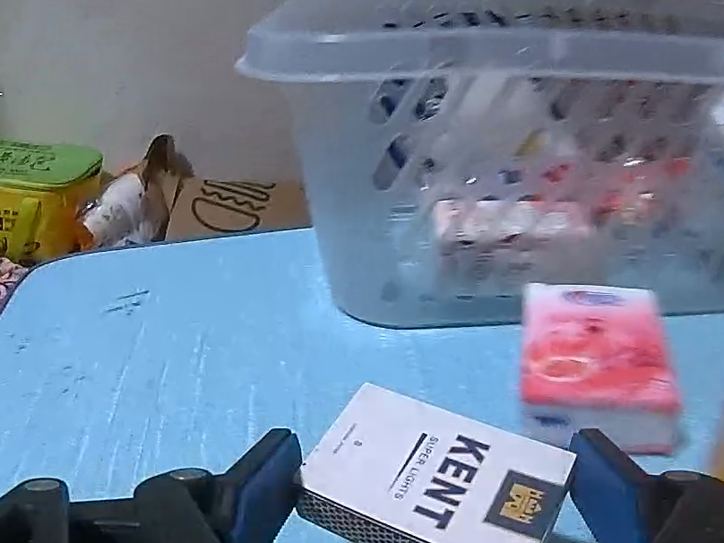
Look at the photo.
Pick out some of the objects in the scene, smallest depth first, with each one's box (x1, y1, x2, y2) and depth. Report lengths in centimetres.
- pink soap box: [520, 284, 680, 454]; 22.2 cm
- cardboard box: [166, 176, 310, 241]; 98.2 cm

